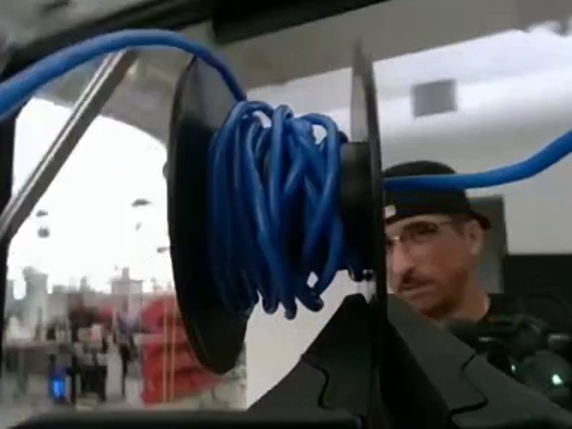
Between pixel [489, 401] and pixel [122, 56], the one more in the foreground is pixel [489, 401].
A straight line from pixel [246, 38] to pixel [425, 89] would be three hundred ten centimetres long.
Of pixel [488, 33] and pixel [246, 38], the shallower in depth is pixel [246, 38].
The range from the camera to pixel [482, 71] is three hundred nineteen centimetres.
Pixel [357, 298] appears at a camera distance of ten centimetres.
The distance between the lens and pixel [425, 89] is three hundred thirty-five centimetres.
